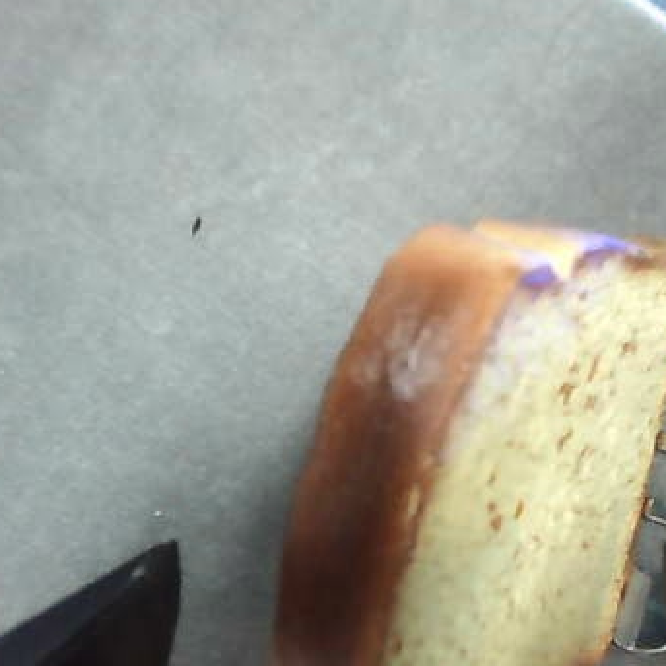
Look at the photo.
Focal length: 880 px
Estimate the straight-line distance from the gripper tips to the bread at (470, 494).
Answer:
1.5 centimeters
